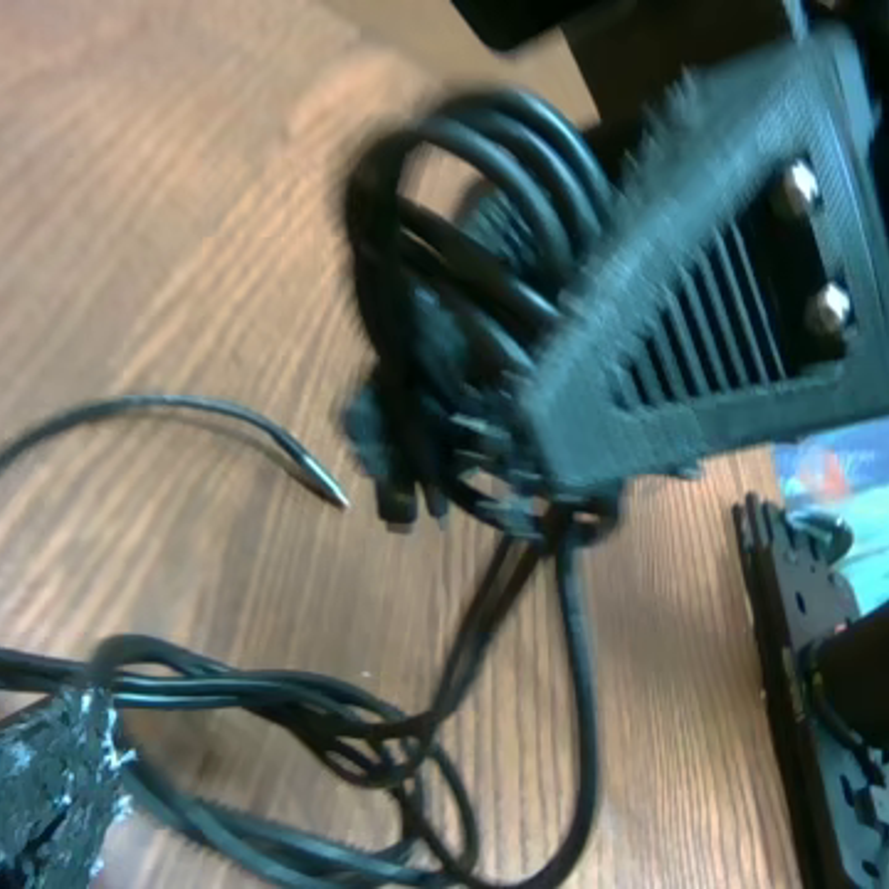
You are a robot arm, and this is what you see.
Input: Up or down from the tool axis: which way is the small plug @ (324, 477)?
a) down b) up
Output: a) down
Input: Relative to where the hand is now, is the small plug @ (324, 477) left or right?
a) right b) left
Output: b) left
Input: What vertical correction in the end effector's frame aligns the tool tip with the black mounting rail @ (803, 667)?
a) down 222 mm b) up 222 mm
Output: a) down 222 mm
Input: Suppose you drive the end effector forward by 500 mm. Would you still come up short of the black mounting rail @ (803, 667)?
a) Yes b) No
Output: b) No
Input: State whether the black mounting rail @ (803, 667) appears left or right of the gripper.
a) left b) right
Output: b) right
